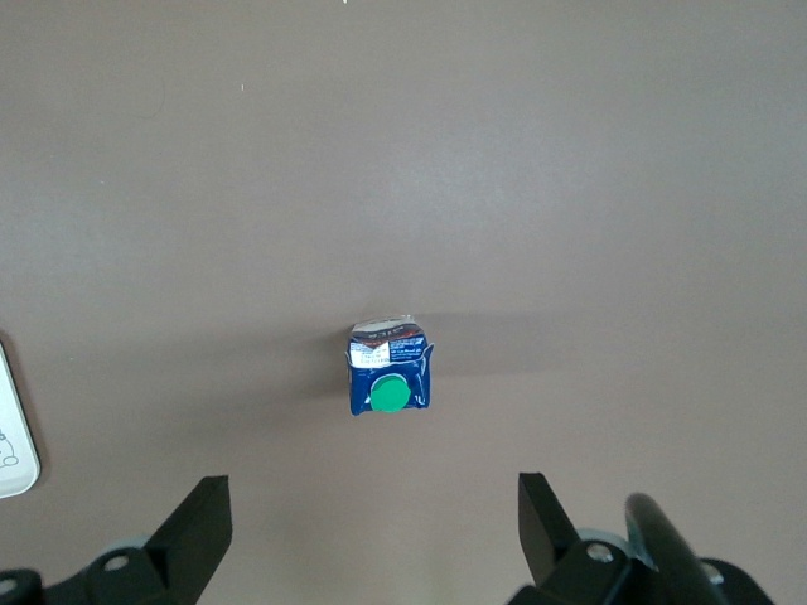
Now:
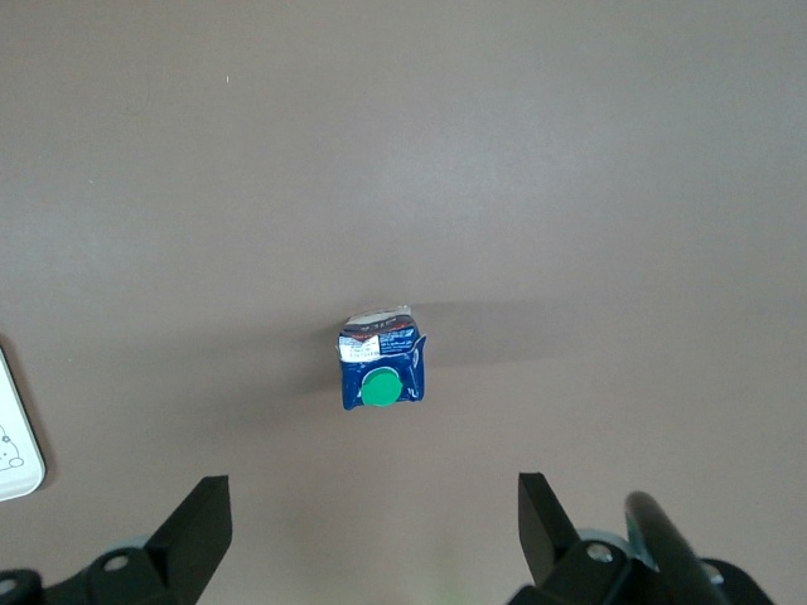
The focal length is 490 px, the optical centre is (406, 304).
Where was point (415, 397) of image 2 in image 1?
[422, 404]
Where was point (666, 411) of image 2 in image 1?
[659, 425]
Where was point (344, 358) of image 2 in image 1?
[355, 364]
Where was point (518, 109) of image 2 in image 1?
[525, 127]
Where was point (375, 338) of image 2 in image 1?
[385, 345]
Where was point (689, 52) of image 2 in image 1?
[689, 79]
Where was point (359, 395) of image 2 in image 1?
[368, 400]
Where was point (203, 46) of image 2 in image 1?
[220, 53]
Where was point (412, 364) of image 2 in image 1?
[420, 372]
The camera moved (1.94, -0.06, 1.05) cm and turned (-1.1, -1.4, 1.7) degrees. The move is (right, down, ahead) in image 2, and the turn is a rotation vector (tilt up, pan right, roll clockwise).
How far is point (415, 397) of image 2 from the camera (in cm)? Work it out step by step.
Match in image 1: (422, 404)
Lens distortion: small
Without the rotation = (422, 404) rotated by (1.1, 1.4, -1.7) degrees = (437, 394)
Disparity in x = 437 - 415 = 22 px
Pixels from centre = 437 - 406 = 31 px
Depth = (focal length × move right - pixels from centre × move ahead) / disparity = (490 × 1.94 - 31 × 1.05) / 22 = (950.6 - 32.55) / 22 = 918.05 / 22 = 41.7 cm
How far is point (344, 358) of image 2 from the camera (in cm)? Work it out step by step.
Match in image 1: (355, 364)
Lens distortion: small
Without the rotation = (355, 364) rotated by (1.1, 1.4, -1.7) degrees = (369, 356)
Disparity in x = 369 - 344 = 25 px
Pixels from centre = 369 - 406 = -37 px
Depth = (focal length × move right - pixels from centre × move ahead) / disparity = (490 × 1.94 - (-37) × 1.05) / 25 = (950.6 - (-38.85)) / 25 = 989.45 / 25 = 39.6 cm
